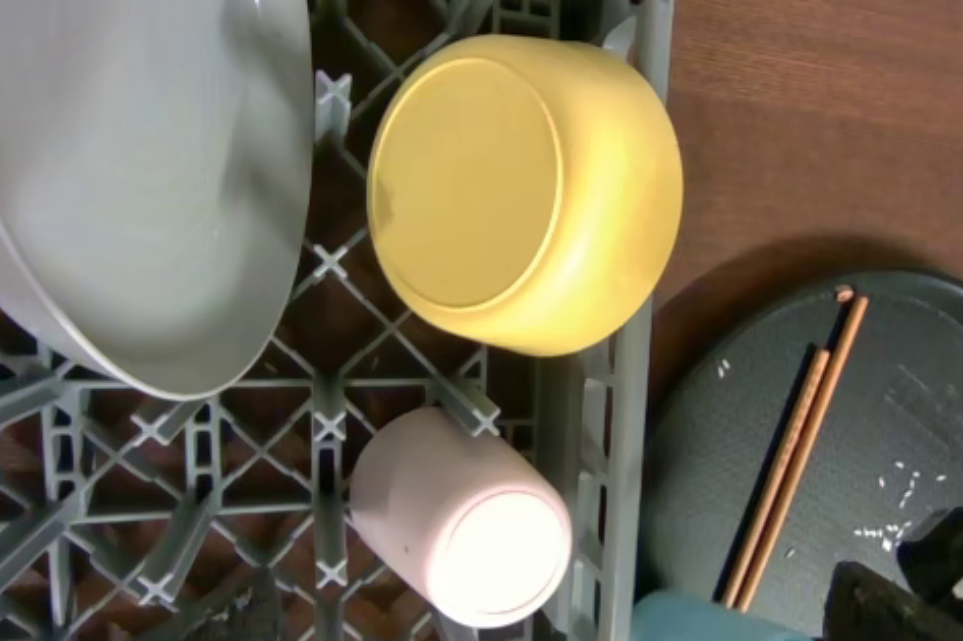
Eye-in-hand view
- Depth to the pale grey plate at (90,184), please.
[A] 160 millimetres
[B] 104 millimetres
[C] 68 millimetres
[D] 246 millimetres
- [A] 160 millimetres
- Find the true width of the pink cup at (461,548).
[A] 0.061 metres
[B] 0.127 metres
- [A] 0.061 metres
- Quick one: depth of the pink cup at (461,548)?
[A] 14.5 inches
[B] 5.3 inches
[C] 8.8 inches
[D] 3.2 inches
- [C] 8.8 inches
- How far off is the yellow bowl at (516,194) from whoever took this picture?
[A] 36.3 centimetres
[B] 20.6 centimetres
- [B] 20.6 centimetres
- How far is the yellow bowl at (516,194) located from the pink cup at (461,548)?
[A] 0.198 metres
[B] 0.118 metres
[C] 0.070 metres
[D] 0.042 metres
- [B] 0.118 metres
